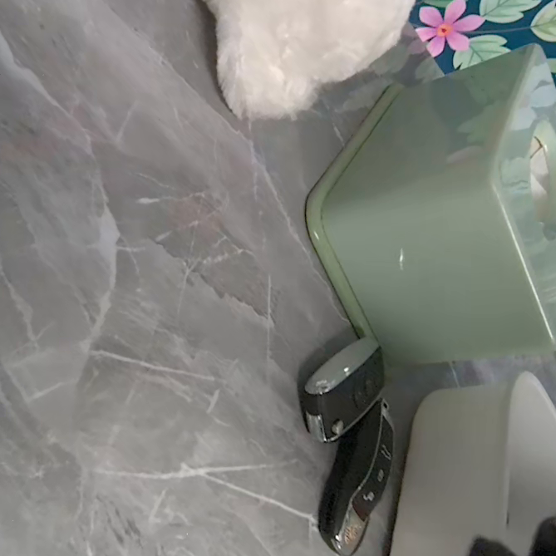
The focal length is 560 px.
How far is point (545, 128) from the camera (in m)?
0.347
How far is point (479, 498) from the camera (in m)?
0.293
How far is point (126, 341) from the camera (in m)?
0.214
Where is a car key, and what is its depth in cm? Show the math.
Position in the image: (356, 484)
Edge pixels: (334, 549), (384, 402)
Size in the image = sqrt((384 - 334)**2 + (549 - 402)**2) = 155 px
Real size ~ 7.8 cm
Depth = focal length * real size / size in the image = 560 * 7.8 / 155 = 28.2 cm
